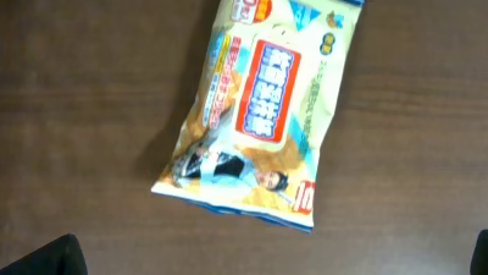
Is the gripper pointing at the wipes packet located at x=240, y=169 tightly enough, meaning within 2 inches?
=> No
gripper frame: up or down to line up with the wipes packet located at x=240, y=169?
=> The gripper should go down.
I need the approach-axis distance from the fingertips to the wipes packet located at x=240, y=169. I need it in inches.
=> Estimated 7.8 inches.
